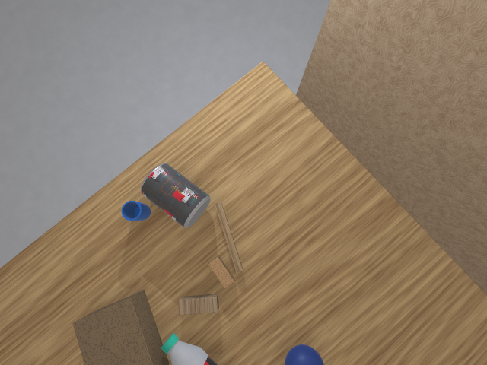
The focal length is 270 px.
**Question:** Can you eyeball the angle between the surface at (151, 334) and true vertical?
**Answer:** 0 degrees

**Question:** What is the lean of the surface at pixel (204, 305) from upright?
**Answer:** 90 degrees

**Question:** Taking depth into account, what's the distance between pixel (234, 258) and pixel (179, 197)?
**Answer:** 15.5 cm

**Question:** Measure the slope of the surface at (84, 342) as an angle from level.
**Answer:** 0 degrees

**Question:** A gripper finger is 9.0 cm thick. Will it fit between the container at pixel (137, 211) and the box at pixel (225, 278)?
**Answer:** Yes

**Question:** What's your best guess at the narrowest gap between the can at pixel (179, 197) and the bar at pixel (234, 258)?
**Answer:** 1.0 cm

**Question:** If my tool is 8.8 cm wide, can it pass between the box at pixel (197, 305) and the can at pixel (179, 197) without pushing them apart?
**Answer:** Yes

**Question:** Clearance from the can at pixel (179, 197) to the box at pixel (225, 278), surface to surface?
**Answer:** 7.5 cm

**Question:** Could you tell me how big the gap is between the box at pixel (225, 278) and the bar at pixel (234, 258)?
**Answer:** 1.0 cm

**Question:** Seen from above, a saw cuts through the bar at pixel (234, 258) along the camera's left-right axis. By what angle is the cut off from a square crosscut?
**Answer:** 14 degrees

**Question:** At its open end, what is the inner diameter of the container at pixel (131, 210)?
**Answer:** 3.1 cm

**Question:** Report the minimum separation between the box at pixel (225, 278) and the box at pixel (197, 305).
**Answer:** 1.9 cm

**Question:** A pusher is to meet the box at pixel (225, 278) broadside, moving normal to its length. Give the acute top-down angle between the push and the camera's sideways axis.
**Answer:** 31 degrees

